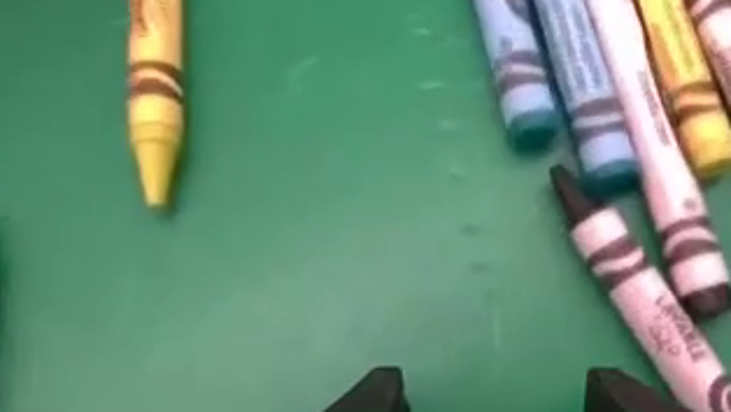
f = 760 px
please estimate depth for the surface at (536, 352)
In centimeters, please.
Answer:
11.7
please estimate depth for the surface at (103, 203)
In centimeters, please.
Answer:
13.1
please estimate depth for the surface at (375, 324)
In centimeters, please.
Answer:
12.1
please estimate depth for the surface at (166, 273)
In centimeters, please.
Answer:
12.6
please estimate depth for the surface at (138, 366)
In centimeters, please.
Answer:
12.1
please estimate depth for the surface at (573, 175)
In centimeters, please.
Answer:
12.3
